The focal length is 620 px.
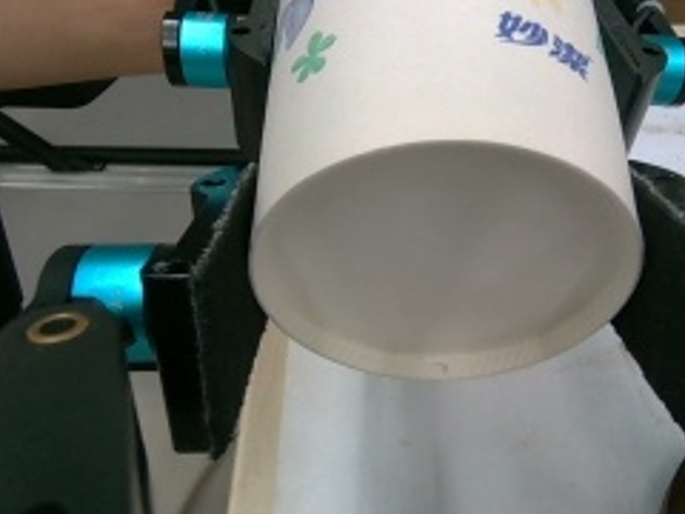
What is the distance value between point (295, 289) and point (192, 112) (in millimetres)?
1665

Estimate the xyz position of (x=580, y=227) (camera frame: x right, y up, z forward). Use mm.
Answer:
(30, 4, 76)

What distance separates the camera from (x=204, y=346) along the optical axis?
0.077m

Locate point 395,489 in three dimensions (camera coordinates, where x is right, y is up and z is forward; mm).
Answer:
(18, -79, 211)

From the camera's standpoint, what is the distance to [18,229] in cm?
132.8

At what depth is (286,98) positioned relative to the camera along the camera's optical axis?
8.2 cm

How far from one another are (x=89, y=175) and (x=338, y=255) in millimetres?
1495

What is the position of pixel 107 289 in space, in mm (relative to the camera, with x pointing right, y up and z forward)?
(-31, -4, 83)

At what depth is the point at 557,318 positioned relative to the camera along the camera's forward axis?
0.293 ft

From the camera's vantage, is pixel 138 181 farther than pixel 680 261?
Yes

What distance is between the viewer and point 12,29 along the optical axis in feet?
1.047

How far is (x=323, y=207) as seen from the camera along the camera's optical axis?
75 mm

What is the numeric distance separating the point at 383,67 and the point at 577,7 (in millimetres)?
31

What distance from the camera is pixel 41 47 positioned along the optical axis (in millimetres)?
323

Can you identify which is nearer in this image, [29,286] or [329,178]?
[329,178]

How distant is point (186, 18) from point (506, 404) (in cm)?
17.7

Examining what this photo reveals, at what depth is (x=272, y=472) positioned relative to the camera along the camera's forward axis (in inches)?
8.62

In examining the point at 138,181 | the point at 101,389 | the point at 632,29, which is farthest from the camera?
the point at 138,181

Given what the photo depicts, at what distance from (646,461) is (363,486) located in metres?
0.100

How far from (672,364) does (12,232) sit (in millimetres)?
1437

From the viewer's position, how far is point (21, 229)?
1.328m

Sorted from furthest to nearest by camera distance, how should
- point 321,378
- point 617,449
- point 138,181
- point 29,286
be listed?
1. point 138,181
2. point 29,286
3. point 321,378
4. point 617,449

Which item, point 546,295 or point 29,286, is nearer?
point 546,295
